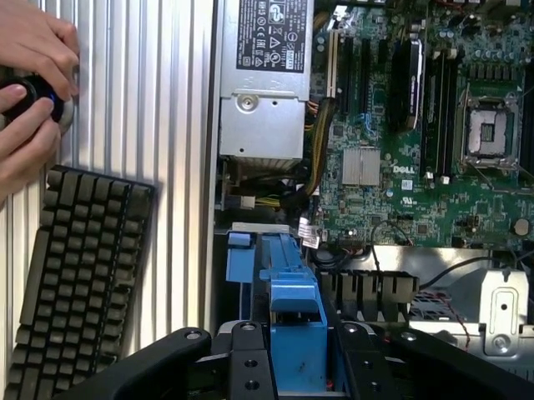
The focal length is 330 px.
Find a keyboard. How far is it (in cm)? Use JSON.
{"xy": [89, 247], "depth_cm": 38.6}
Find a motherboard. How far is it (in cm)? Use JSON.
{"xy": [430, 145], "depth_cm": 38.0}
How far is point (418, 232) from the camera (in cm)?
40.2
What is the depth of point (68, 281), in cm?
38.7
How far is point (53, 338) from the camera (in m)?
0.386
